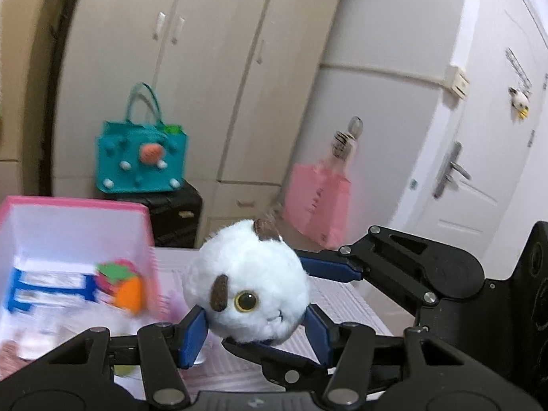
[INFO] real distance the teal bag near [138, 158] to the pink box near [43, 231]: 57.7cm
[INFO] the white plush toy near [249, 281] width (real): 5.8cm
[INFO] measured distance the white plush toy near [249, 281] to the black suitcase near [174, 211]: 89.7cm
